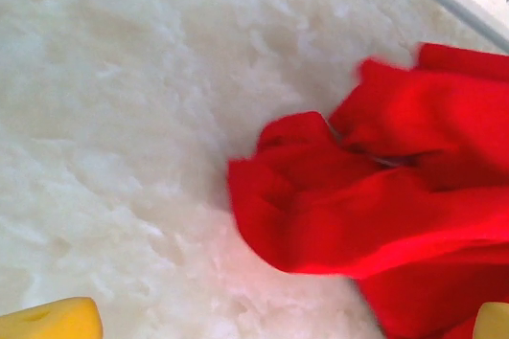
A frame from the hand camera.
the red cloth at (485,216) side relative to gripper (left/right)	right
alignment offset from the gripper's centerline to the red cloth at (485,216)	99 millimeters to the right / 25 millimeters down
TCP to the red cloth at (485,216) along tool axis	91 millimeters
